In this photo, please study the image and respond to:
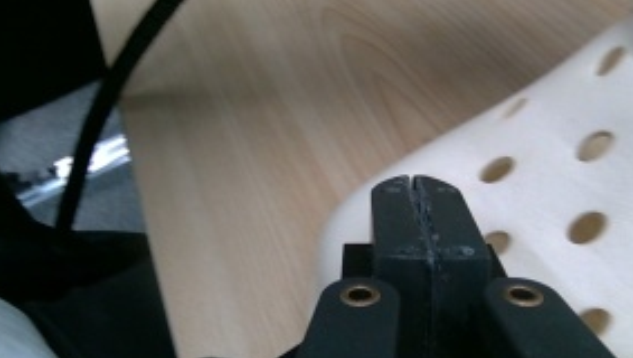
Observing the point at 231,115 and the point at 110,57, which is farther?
the point at 110,57

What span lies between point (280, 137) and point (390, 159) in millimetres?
55

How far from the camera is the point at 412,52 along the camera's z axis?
245 mm

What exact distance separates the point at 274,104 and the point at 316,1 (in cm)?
8.3

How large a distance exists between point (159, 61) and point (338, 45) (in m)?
0.10

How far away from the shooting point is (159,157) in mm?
245

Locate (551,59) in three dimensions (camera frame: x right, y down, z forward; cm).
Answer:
(11.1, -5.7, 22.0)

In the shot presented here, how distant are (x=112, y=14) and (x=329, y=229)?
0.770 feet

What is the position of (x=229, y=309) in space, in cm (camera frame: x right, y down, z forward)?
(-3.2, 4.9, 18.7)

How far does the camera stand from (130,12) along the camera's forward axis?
33.1 centimetres

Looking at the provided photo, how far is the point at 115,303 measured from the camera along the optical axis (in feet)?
0.79

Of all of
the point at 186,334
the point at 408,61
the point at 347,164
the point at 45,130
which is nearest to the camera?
the point at 186,334

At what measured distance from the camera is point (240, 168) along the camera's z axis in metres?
0.23

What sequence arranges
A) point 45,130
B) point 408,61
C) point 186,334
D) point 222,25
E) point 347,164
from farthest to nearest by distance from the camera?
point 45,130
point 222,25
point 408,61
point 347,164
point 186,334

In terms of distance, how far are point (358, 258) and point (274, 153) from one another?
14.2 cm

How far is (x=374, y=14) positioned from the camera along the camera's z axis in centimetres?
27.0

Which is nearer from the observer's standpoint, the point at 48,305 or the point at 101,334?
the point at 101,334

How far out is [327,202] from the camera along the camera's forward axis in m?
0.20

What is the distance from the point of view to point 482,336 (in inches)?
2.70

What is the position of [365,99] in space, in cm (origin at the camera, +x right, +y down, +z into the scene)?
(2.4, -3.8, 23.4)

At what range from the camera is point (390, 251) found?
80mm

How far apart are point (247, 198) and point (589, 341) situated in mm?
172

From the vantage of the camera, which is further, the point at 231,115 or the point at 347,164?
the point at 231,115
